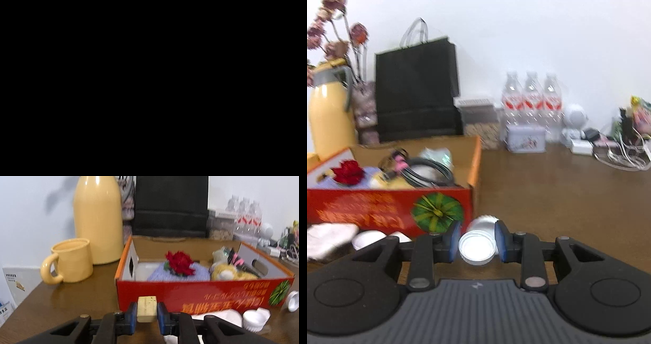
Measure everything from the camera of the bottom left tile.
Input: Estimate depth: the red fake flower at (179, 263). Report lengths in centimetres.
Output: 26.4 cm
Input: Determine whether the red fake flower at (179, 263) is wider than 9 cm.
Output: Nope
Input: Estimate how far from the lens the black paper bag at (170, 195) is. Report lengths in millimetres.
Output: 490 mm
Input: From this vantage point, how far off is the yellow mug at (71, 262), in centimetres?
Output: 30.4 cm
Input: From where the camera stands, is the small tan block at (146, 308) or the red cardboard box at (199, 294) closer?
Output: The small tan block
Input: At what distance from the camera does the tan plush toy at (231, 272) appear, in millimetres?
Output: 247 mm
